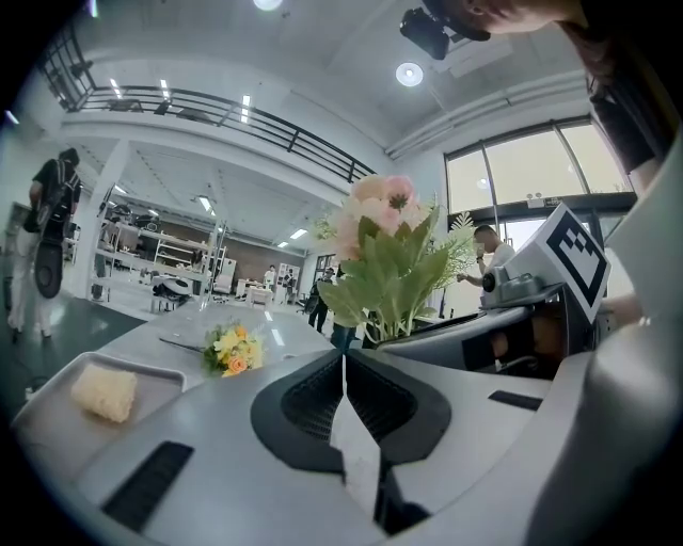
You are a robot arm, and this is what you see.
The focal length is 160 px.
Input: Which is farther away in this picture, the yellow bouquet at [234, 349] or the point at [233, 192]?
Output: point at [233, 192]
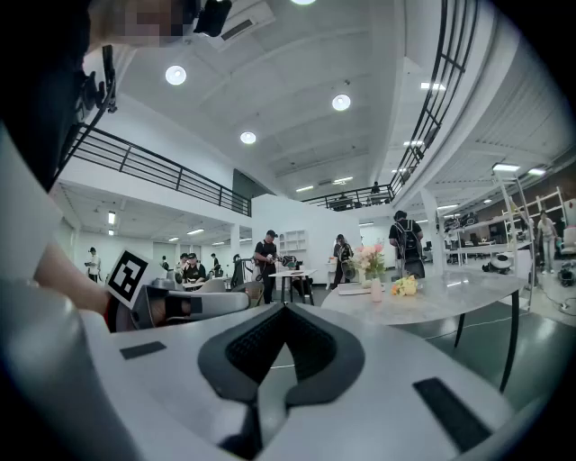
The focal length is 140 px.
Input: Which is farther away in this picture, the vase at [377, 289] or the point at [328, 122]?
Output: point at [328, 122]
